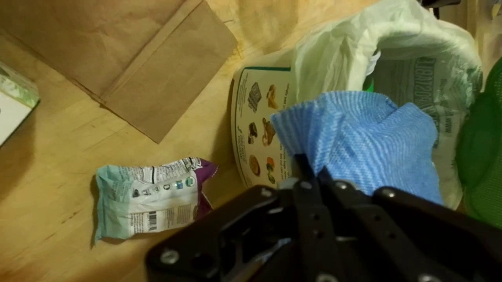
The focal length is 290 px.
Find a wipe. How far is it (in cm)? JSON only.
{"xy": [152, 201], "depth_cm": 30.8}
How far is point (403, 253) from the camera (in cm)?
7.9
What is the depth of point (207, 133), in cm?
38.7
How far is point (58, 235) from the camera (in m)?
0.307
